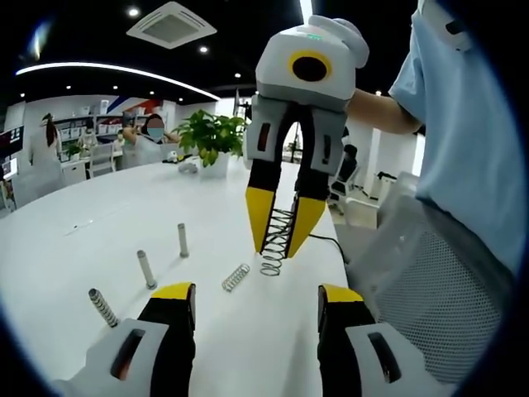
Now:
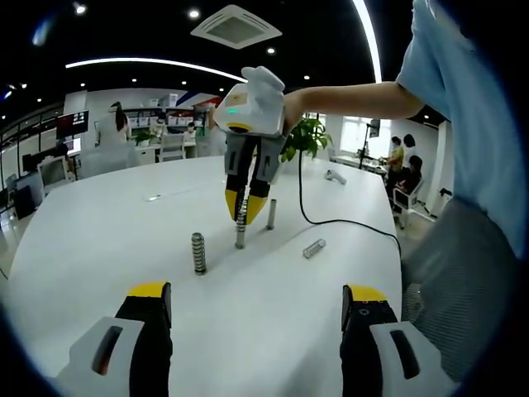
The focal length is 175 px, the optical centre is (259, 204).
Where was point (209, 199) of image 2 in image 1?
[123, 225]
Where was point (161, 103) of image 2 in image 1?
[92, 111]
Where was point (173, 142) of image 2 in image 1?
[103, 153]
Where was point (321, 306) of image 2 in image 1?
[253, 352]
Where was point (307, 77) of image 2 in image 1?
[238, 75]
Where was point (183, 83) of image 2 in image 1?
[115, 87]
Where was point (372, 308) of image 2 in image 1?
on the gripper
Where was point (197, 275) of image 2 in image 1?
[114, 328]
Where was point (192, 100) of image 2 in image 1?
[122, 105]
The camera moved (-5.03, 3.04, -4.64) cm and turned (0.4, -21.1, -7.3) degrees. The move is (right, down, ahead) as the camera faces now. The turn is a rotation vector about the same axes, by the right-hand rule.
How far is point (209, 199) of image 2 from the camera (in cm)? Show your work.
Same point in image 1: (123, 225)
Lens distortion: too large to triangulate
Depth ~ 44.6 cm
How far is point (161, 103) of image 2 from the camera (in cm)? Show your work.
Same point in image 1: (92, 111)
Lens distortion: too large to triangulate
Depth ~ 426.7 cm
